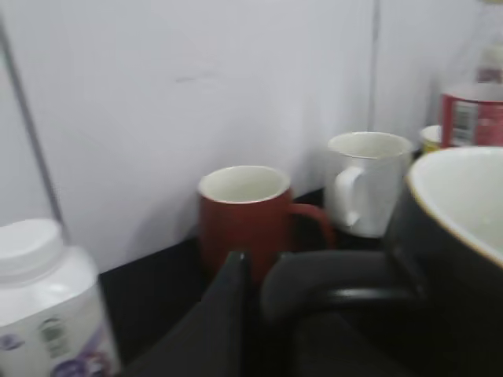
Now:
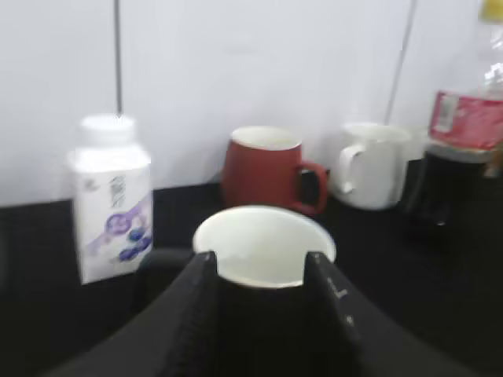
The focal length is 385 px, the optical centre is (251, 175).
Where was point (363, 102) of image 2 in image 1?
[343, 105]
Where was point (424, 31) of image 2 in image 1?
[396, 13]
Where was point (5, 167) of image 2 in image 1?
out of view
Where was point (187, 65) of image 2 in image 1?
[128, 110]
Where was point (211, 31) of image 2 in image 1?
[149, 62]
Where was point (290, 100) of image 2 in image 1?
[262, 123]
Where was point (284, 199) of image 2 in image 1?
[281, 253]
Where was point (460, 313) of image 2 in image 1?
out of view
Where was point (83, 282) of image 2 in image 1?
out of view
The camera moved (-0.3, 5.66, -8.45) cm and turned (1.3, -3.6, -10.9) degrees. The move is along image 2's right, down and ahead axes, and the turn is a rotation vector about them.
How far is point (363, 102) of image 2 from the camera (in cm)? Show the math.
In image 1: (343, 105)
Lens distortion: small
Corrected for the turn = (343, 105) rotated by (-1.3, 3.6, 10.9) degrees = (380, 134)
Parallax in y = 134 - 102 = 32 px
Pixels from centre = 134 - 175 = -41 px
Depth = (focal length · move down - pixels from centre · move ahead) / parallax = (385 · 5.66 - (-41) · (-8.45)) / 32 = (2179.1 - 346.45) / 32 = 1832.65 / 32 = 57.3 cm
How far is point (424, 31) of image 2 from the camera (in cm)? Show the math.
In image 1: (396, 13)
Lens distortion: small
Corrected for the turn = (396, 13) rotated by (-1.3, 3.6, 10.9) degrees = (451, 52)
Parallax in x = 451 - 424 = 27 px
Pixels from centre = 451 - 251 = 200 px
Depth = (focal length · move right - pixels from centre · move ahead) / parallax = (385 · (-0.3) - 200 · (-8.45)) / 27 = (-115.5 - (-1690)) / 27 = 1574.5 / 27 = 58.3 cm
